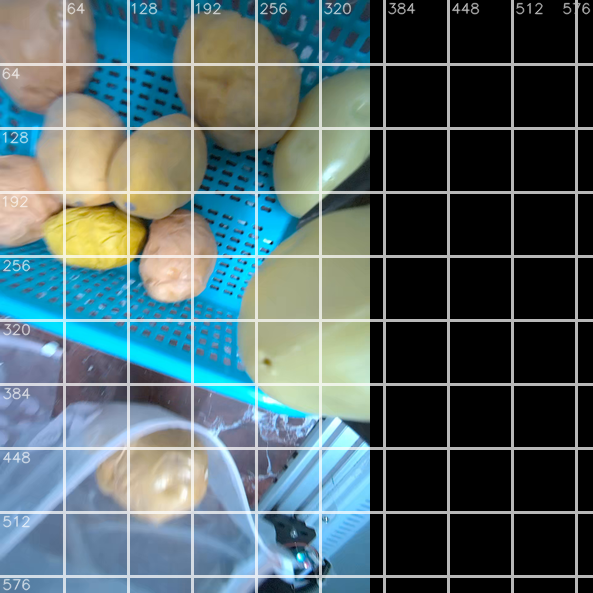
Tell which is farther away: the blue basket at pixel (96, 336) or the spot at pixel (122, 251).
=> The spot at pixel (122, 251)
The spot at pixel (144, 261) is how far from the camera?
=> About 0.183 meters
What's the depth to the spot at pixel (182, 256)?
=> About 0.173 meters
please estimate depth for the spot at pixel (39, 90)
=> About 0.161 meters
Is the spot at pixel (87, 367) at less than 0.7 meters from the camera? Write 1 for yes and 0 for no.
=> 1
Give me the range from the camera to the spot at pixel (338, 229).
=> About 0.060 meters
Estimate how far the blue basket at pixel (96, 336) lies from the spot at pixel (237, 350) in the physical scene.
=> About 0.106 meters
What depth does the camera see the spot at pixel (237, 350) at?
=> About 0.176 meters
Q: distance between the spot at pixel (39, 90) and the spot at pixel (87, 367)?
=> About 0.284 meters
